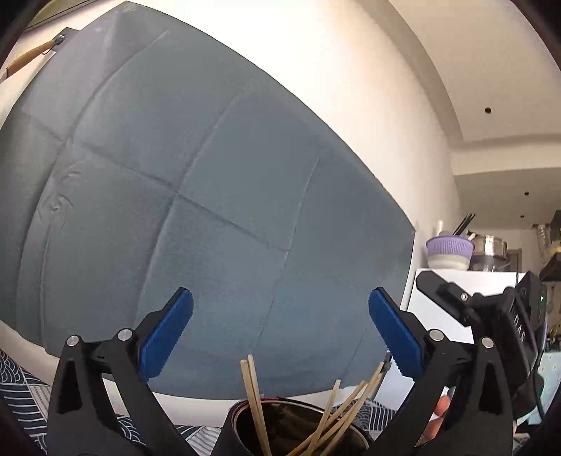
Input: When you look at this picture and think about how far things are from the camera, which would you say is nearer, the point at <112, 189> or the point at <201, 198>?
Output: The point at <112, 189>
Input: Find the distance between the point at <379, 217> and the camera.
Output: 0.564m
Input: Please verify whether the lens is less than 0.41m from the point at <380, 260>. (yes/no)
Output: No
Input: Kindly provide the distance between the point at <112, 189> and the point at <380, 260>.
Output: 0.634m
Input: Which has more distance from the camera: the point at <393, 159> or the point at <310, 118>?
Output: The point at <393, 159>
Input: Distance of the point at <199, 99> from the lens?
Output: 0.280m
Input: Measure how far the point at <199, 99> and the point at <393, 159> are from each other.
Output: 0.639m
